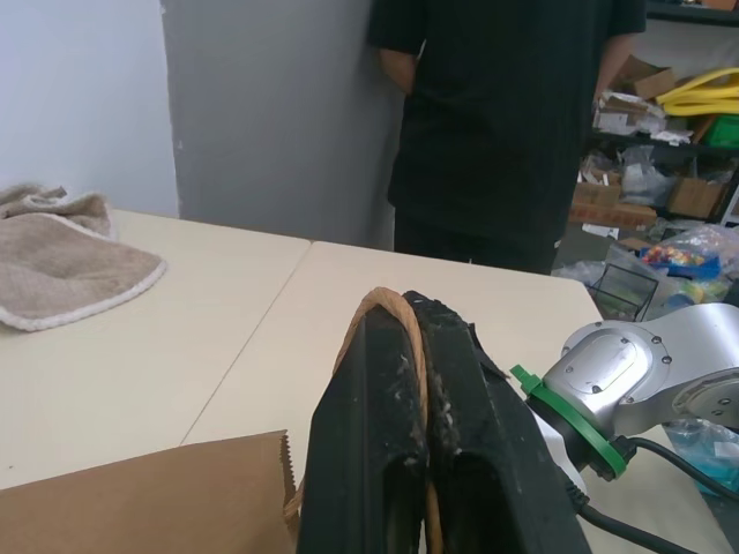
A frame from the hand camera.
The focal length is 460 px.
Is the spot at 647,381 at a shallower depth than the spot at 47,287? Answer: yes
Which is closer: the spot at 87,219, the spot at 619,421? Answer: The spot at 619,421 is in front.
Determine whether the spot at 575,442 is positioned at a distance of less than 22 inches from the camera. Answer: yes
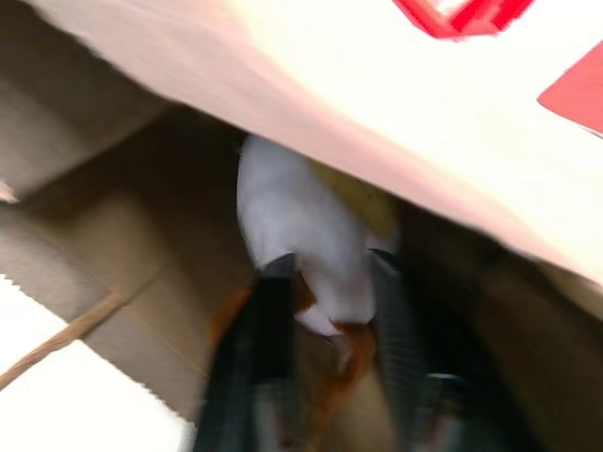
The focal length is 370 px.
Determine whether the spot at 413,304 is positioned at a distance of less than 4 inches from the camera. Answer: yes
